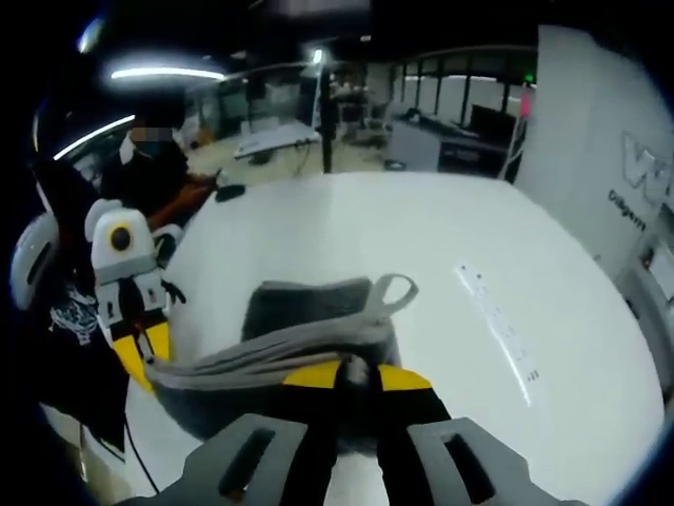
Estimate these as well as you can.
Could you figure out which of the point at <252, 217> and the white marked strip at <495, 311> is farther away?
a: the white marked strip at <495, 311>
b: the point at <252, 217>
Answer: b
Guess how far the table at <421, 231> is from the lens.
a: 45.4 centimeters
b: 79.7 centimeters
c: 25.9 centimeters
d: 14.8 centimeters
Answer: a
How far into the scene is the towel at <305, 305>, counting from the camera?
a: 29.1 centimeters
b: 114.9 centimeters
c: 46.0 centimeters
d: 72.7 centimeters
Answer: a
The point at <519, 378> closer than 11 centimeters to the lens?
a: Yes
b: No
Answer: b
Check whether the distance from the camera to the point at <484, 350> is below 34 centimeters.
a: Yes
b: No
Answer: a
